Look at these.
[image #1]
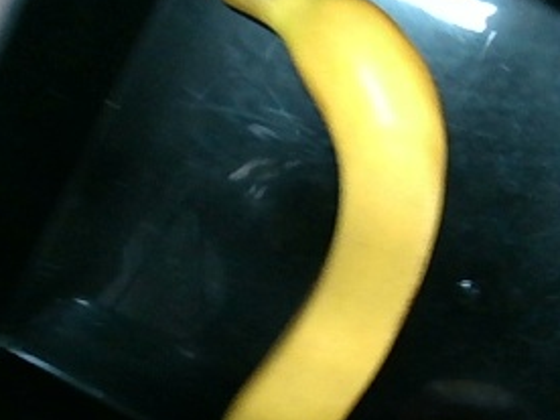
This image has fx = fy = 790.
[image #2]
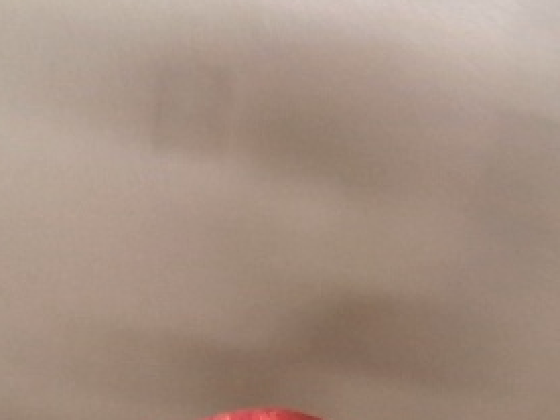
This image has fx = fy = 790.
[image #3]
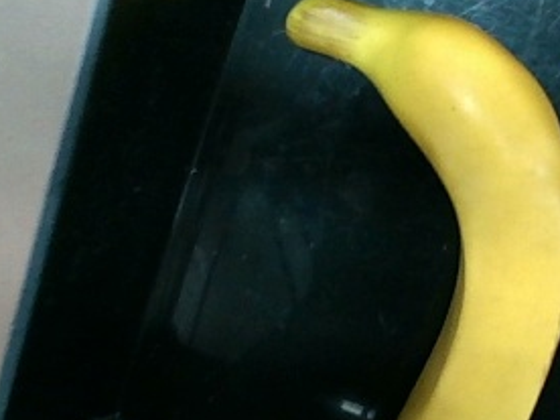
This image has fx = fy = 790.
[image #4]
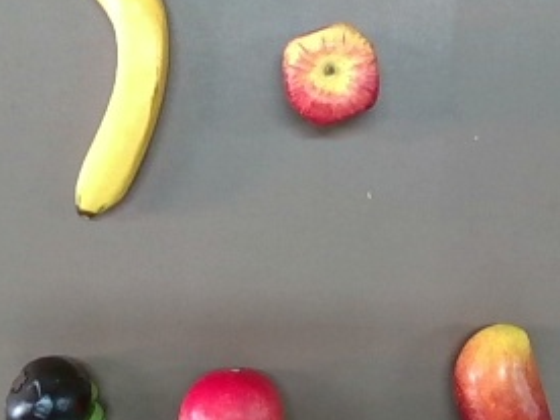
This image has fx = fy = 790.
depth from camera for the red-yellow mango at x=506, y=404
Roughly 21.5 inches.
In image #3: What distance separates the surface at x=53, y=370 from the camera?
Roughly 8.4 inches.
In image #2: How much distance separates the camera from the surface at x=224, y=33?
Roughly 9.4 inches.
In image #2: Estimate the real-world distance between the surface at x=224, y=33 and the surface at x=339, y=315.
Roughly 3.8 inches.
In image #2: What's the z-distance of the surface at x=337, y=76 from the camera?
Roughly 9.4 inches.
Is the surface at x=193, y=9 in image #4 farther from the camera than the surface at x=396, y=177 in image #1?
Yep.
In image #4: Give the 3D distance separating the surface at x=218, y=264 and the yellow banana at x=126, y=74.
Roughly 6.0 inches.
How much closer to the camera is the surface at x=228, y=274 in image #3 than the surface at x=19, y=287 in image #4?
12.4 inches.
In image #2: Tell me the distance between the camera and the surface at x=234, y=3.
Roughly 9.3 inches.
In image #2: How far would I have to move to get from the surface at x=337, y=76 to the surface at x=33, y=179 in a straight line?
Roughly 4.0 inches.
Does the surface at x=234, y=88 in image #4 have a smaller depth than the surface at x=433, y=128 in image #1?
Nope.
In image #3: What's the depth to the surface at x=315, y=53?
Roughly 10.0 inches.
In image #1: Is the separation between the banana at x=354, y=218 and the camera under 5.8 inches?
Nope.
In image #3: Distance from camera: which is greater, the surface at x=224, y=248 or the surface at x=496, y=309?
The surface at x=224, y=248.
